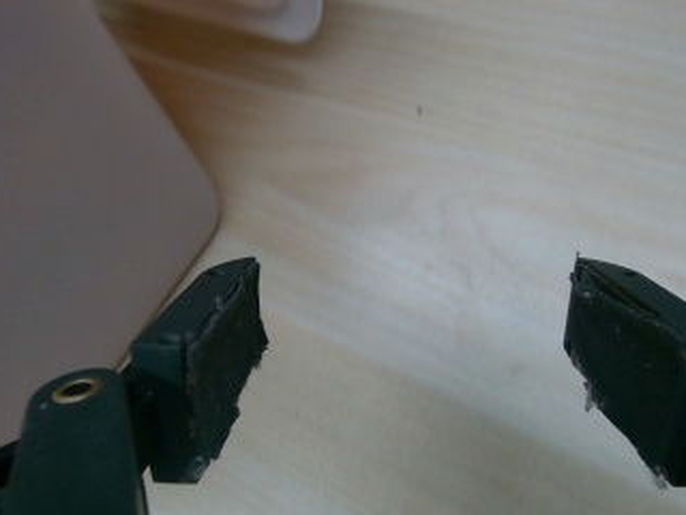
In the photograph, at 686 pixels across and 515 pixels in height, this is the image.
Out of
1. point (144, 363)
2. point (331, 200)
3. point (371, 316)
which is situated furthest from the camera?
point (331, 200)

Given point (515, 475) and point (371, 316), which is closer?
point (515, 475)

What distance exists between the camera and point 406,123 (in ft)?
0.672

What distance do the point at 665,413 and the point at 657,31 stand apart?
8.26 inches

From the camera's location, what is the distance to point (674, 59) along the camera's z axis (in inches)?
7.61

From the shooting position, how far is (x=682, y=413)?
0.063 metres

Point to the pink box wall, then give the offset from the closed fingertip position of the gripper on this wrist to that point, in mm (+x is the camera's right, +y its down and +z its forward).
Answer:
[26, 215], offset (-97, -17, 13)

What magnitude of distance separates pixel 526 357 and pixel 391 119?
118mm

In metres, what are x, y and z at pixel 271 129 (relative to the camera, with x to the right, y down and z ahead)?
(-0.033, -0.059, 0.218)

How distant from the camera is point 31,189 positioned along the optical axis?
123 millimetres

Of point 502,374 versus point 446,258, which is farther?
point 446,258

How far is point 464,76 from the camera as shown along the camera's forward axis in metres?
0.211

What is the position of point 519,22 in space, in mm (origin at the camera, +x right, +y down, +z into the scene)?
(86, -115, 221)

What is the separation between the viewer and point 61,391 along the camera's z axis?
0.065 metres

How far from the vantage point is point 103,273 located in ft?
0.502

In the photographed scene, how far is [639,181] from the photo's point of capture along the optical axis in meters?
0.170

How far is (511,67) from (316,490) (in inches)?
7.55
